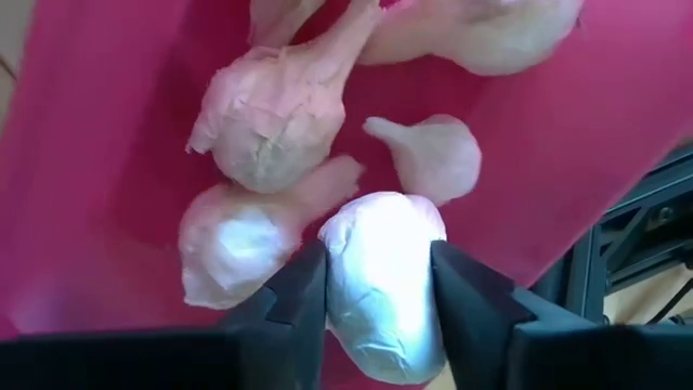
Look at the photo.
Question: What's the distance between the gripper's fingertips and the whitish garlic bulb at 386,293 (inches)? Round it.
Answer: 1

